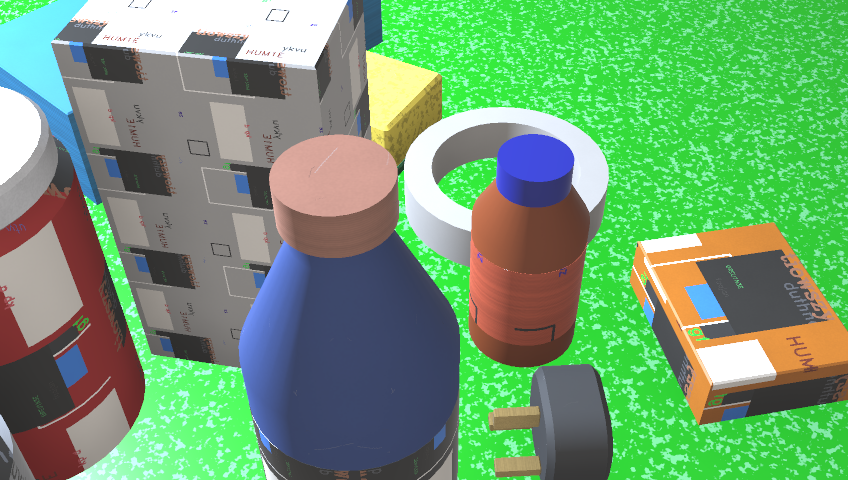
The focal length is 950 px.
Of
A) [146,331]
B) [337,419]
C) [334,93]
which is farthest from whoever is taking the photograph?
[146,331]

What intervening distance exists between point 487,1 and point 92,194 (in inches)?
11.89

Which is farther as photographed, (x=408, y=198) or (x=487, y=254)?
(x=408, y=198)

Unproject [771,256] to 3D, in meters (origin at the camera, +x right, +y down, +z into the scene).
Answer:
(0.158, 0.007, 0.433)

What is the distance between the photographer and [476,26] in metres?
0.63

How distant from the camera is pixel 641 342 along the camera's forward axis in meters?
0.43

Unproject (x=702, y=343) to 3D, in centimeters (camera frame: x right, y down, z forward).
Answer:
(11.6, 4.3, 39.6)

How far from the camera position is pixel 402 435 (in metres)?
0.25

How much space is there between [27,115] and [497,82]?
32.3 centimetres

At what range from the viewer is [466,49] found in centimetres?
61.3

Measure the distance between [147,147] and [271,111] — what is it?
5.4 centimetres

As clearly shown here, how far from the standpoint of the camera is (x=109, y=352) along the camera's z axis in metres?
0.37

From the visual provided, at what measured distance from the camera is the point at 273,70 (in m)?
0.31

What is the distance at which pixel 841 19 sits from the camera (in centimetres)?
63.4

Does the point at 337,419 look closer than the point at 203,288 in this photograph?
Yes

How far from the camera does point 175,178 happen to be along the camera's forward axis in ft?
1.15

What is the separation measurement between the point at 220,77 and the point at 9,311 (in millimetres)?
104
